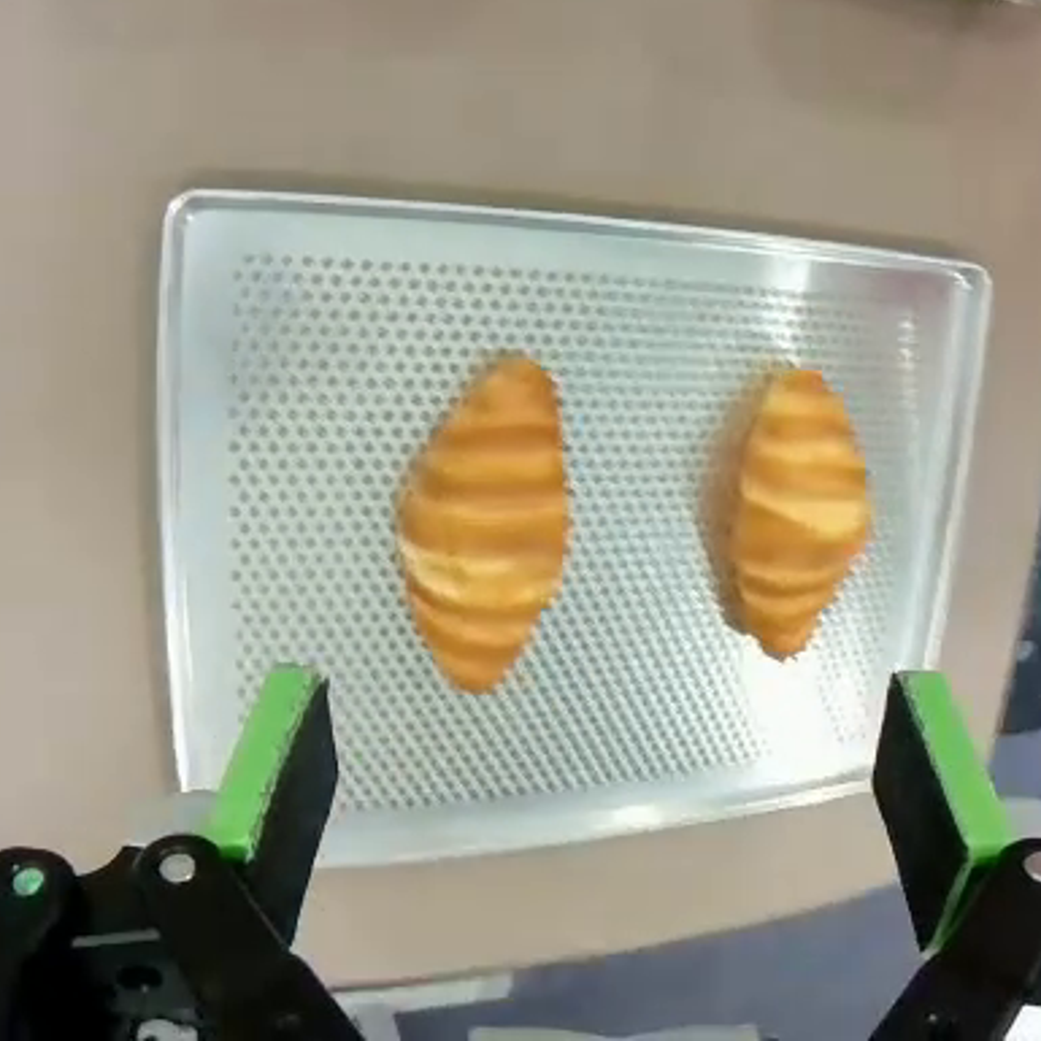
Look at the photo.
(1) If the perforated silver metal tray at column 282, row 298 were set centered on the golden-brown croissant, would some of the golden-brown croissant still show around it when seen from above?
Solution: no
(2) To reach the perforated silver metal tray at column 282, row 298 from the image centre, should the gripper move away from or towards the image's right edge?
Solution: away from
